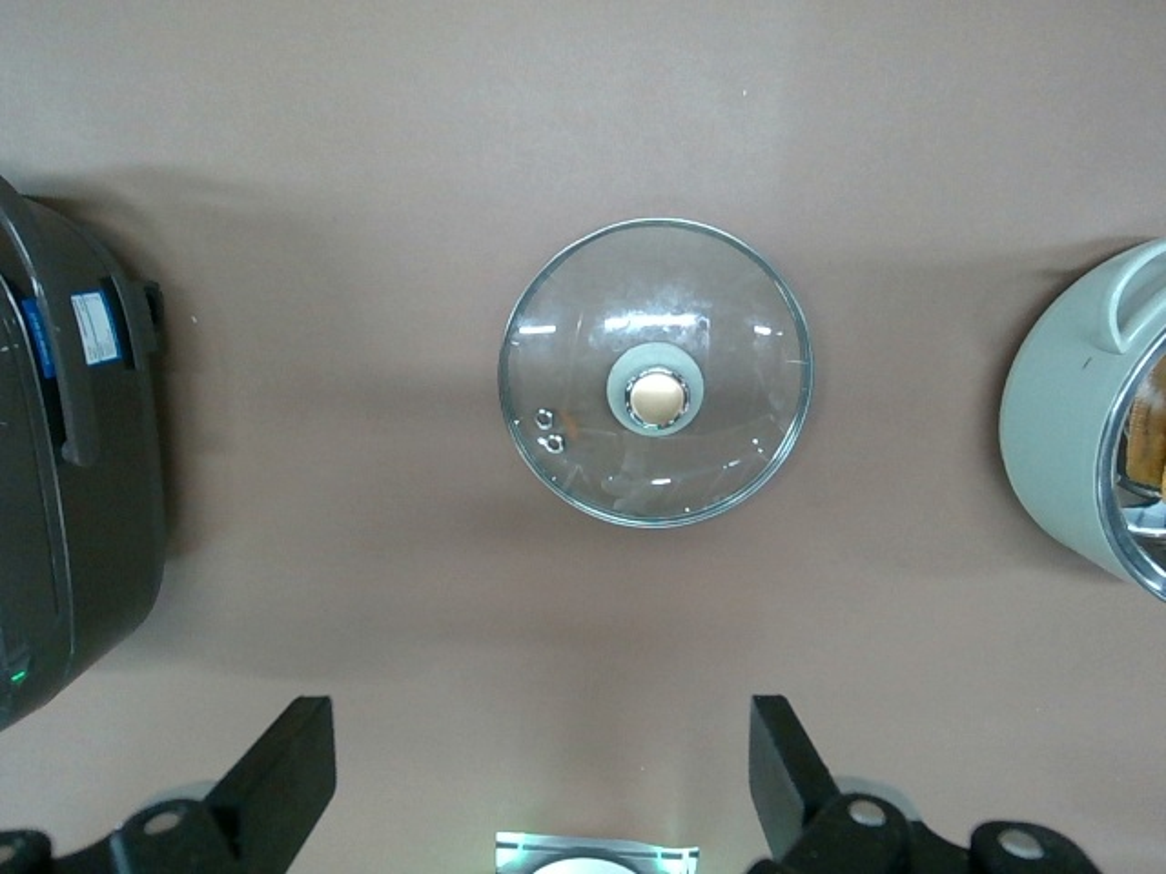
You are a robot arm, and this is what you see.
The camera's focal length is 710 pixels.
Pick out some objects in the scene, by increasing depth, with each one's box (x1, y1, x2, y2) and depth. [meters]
- black rice cooker: [0, 178, 164, 728], 0.443 m
- round glass lid: [499, 218, 813, 528], 0.495 m

